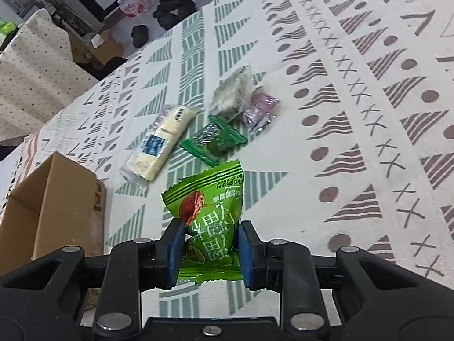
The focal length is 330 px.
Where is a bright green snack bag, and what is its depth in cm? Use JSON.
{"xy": [206, 200], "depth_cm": 14.0}
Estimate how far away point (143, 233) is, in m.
0.367
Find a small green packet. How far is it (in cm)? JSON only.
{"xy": [218, 137], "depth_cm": 35.2}
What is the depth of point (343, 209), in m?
0.244
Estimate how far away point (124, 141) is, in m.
0.533
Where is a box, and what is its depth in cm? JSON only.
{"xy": [54, 210], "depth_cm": 35.3}
